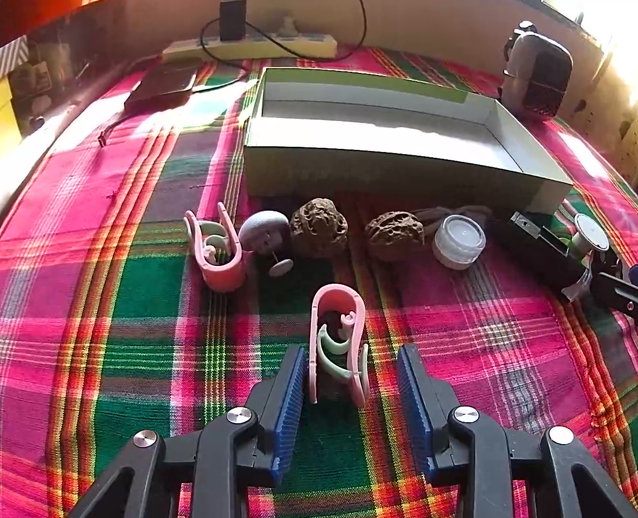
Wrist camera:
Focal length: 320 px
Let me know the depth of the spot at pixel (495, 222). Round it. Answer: around 7 inches
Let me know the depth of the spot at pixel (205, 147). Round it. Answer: around 9 inches
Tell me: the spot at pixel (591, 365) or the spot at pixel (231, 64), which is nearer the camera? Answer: the spot at pixel (591, 365)
